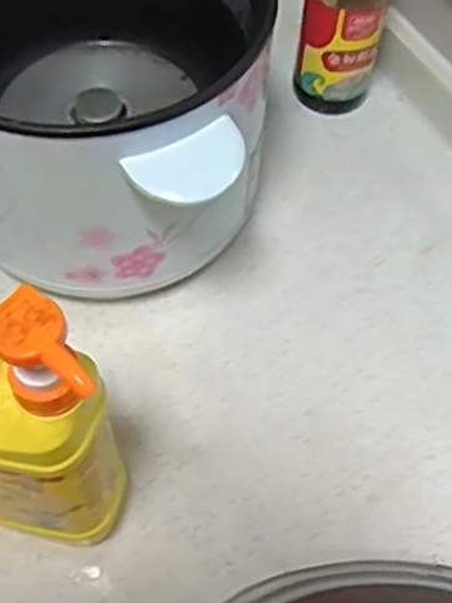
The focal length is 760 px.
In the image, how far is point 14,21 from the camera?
1.833ft

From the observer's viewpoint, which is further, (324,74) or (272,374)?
(324,74)

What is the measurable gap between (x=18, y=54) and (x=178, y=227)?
0.628 ft

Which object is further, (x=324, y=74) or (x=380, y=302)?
(x=324, y=74)

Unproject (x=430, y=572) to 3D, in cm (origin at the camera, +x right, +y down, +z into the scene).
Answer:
(11.8, 15.6, 42.8)

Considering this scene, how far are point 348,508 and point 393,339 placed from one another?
0.475ft

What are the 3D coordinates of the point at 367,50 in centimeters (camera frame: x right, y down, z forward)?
(12.1, -21.4, 66.9)

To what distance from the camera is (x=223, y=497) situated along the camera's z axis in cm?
51.5

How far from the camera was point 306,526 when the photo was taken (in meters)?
0.508

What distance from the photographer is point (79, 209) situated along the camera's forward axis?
0.480 meters

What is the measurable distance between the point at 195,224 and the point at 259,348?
0.109m

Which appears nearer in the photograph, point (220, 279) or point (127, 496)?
point (127, 496)

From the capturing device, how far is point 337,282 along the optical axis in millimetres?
618

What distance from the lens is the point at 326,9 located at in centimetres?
67.1

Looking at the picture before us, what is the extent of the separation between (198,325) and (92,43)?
24.2cm

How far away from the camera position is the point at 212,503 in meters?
0.512

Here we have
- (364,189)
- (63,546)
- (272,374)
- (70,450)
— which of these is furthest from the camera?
(364,189)

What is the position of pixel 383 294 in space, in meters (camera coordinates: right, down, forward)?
(0.128, -0.005, 0.617)

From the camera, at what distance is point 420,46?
68.1 cm

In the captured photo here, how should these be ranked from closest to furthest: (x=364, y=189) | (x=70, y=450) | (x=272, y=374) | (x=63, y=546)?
1. (x=70, y=450)
2. (x=63, y=546)
3. (x=272, y=374)
4. (x=364, y=189)

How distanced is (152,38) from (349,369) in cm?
32.1

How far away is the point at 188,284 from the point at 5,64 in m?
0.213

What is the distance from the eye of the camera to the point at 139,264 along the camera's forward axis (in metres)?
0.537
